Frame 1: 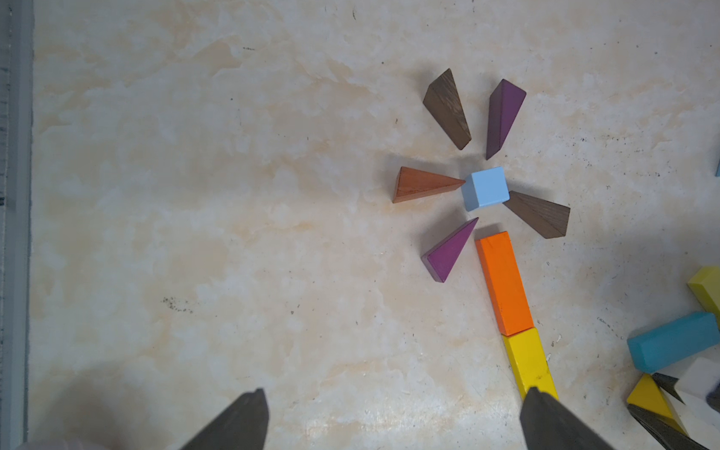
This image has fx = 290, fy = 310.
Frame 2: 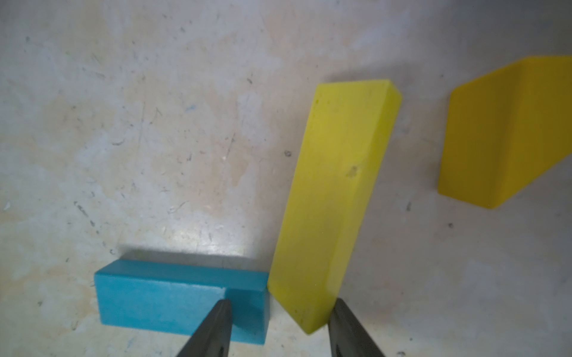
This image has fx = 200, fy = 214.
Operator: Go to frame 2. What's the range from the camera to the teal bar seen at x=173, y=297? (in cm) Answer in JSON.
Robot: {"result_cm": 9.8}
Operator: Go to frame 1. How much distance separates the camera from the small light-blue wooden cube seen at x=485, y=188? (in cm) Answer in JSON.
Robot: {"result_cm": 24.5}
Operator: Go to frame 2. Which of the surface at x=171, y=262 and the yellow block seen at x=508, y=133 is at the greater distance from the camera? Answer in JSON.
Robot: {"result": "surface at x=171, y=262"}
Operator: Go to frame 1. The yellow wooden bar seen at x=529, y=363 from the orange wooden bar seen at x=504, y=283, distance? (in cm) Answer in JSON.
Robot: {"result_cm": 7.3}
